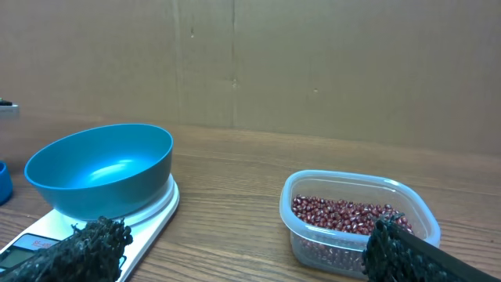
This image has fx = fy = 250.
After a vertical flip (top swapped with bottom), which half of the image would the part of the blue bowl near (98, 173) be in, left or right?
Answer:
Left
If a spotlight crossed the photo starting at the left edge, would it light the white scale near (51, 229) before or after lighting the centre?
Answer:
Before
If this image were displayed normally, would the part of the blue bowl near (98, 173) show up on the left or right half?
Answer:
Left
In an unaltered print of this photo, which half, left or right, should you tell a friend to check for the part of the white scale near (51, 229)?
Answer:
Left
